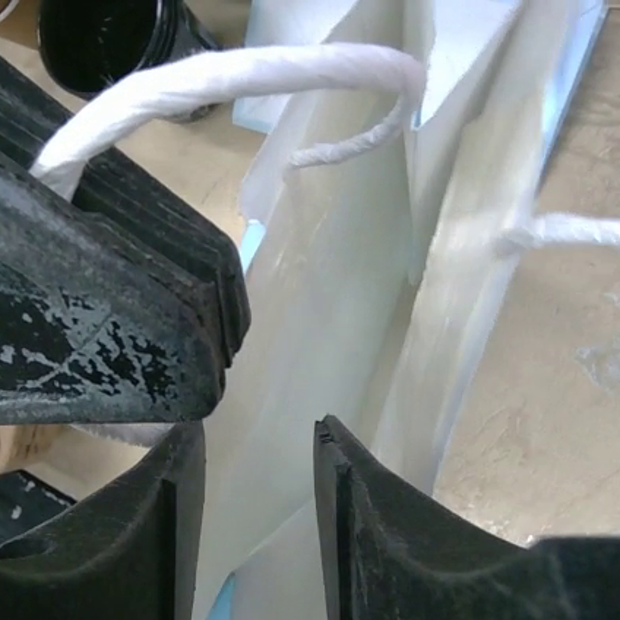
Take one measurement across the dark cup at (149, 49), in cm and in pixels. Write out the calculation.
Actual span ≈ 10.3 cm
Endpoints: (40, 49), (211, 49)
Apparent span = 211 - 40 = 171 px
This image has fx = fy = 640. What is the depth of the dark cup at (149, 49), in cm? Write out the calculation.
Depth = focal length * actual span / apparent span = 640 * 10.3 / 171 = 38.5 cm
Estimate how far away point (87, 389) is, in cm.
6.3
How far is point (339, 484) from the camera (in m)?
0.10
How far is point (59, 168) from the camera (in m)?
0.06
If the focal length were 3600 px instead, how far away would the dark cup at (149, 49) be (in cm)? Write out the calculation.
Depth = focal length * actual span / apparent span = 3600 * 10.3 / 171 = 216.8 cm
